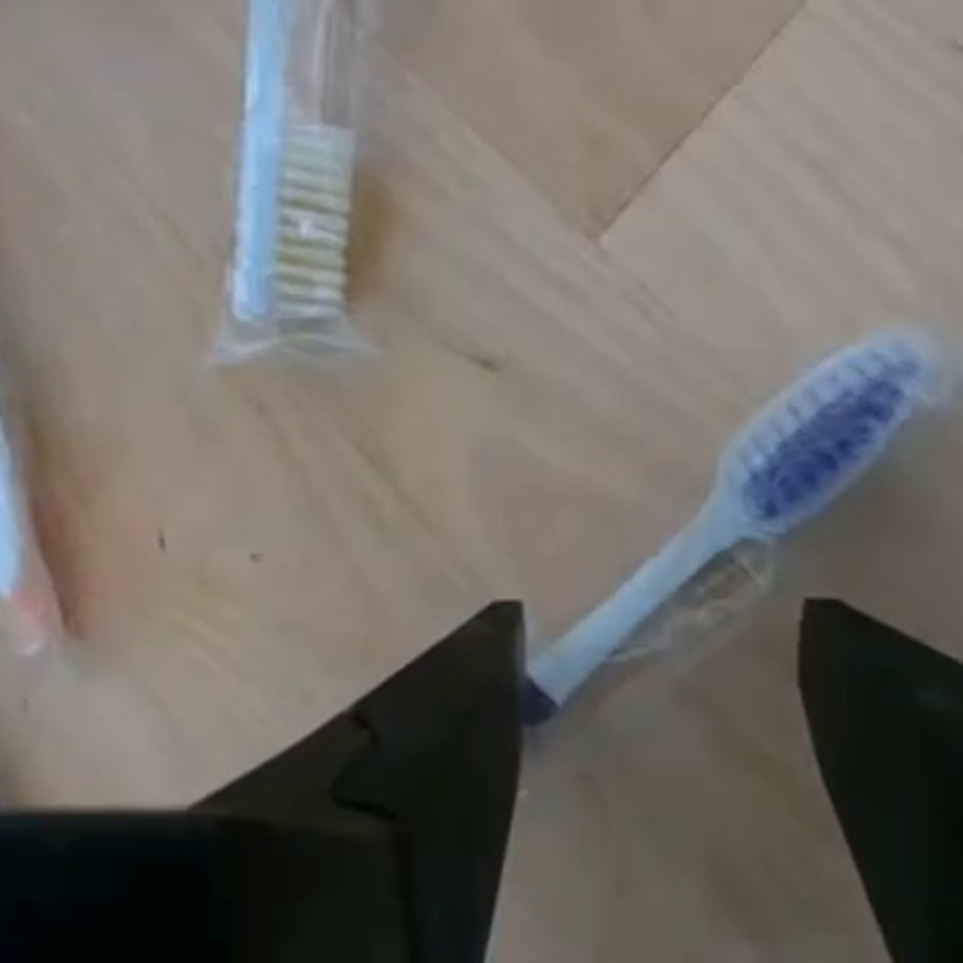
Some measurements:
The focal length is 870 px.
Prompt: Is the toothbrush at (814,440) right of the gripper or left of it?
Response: Confirmed: right.

